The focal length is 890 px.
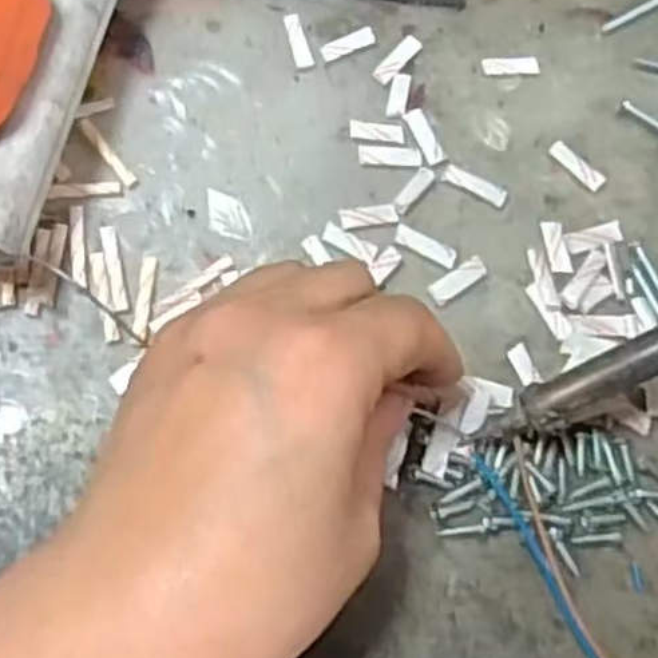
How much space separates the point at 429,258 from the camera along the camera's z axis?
0.315m

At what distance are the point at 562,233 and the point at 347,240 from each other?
0.248 ft

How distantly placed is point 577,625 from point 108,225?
185 millimetres

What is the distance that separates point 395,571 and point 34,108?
0.177 m

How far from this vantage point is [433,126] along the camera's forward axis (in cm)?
33.1

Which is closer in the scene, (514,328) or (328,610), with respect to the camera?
(328,610)

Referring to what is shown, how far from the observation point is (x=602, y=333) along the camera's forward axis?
0.314 meters

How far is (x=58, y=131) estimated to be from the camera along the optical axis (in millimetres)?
272

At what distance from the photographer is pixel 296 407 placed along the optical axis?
0.201 m

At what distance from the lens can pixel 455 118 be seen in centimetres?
33.5

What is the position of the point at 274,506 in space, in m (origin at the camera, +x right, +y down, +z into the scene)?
(-0.012, 0.036, 0.198)

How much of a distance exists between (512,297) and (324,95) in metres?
0.098

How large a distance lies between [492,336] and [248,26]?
145 mm

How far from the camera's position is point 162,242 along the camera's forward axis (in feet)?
0.991

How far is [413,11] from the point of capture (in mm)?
346

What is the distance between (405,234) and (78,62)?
12.6cm

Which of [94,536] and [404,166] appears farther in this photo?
[404,166]

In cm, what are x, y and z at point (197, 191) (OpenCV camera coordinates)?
(-4.6, -4.8, 30.9)

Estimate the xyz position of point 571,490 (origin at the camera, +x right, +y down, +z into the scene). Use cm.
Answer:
(7.2, 4.6, 29.9)

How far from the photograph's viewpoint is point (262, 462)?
0.654 feet
